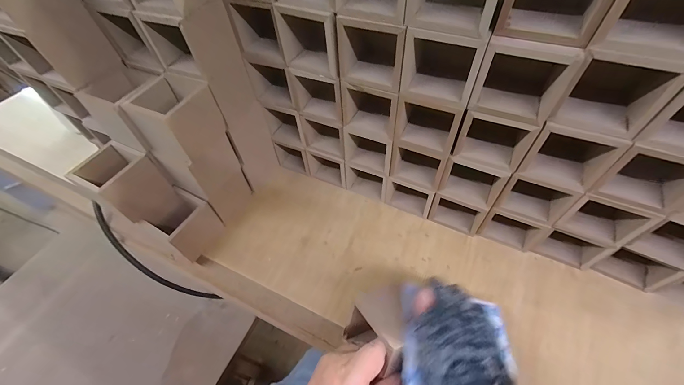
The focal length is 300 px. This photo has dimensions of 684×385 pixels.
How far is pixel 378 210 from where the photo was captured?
1.387 ft

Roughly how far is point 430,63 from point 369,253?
0.230 metres

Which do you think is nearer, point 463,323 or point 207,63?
point 463,323

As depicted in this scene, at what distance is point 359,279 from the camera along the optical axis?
0.362 metres

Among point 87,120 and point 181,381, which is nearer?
point 87,120

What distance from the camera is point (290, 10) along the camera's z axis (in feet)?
0.902

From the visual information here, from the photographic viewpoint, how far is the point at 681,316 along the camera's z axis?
32.1cm

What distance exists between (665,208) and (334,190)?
1.141 feet

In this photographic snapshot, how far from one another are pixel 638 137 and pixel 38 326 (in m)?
0.988

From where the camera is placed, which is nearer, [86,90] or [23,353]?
[86,90]

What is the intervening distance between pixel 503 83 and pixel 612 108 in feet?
0.313

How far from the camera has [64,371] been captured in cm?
56.4

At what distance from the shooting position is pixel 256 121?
1.307ft

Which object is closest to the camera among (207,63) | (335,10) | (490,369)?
(490,369)

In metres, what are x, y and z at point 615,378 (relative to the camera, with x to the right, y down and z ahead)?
(0.262, 0.179, 0.287)

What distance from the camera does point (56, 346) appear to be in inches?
23.41

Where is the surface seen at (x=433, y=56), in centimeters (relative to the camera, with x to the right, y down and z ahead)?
(9.1, -13.5, 29.6)

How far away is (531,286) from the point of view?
1.128ft

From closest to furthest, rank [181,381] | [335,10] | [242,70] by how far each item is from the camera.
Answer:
[335,10] → [242,70] → [181,381]

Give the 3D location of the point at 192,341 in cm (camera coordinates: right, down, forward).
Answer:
(-29.2, 29.2, 58.5)

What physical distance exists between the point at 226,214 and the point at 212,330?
31.8 cm

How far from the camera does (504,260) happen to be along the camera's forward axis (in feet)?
1.202

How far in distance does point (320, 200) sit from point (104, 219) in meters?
0.311
